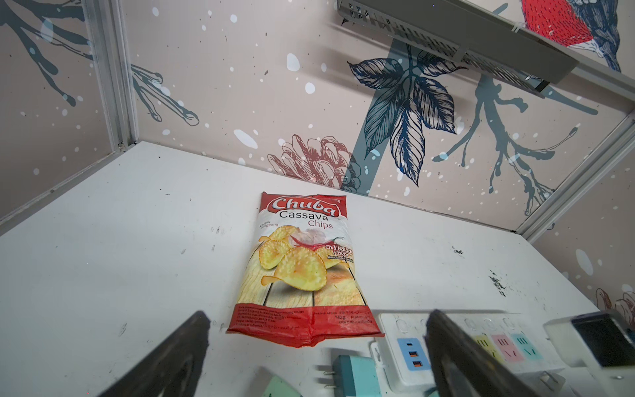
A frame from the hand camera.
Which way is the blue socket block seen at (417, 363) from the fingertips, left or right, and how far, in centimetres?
right 12.8 centimetres

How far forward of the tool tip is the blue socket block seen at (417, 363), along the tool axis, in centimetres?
9.6 centimetres

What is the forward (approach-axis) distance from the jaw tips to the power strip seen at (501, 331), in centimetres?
15.5 centimetres

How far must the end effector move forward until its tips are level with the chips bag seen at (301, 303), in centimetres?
13.7 centimetres

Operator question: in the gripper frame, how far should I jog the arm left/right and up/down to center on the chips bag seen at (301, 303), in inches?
left 0.7 inches, down 6.3 inches

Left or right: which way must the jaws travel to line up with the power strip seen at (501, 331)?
right

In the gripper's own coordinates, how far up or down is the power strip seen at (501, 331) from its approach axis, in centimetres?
down 24.8 centimetres

